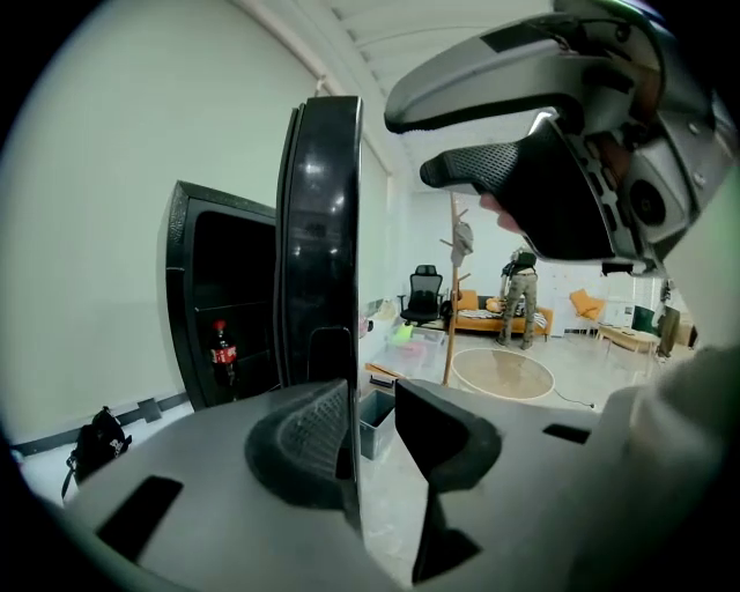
- lens-to-bottle distance: 1.0 feet
- Euclidean point (510, 175)–point (434, 266): 8.9 feet
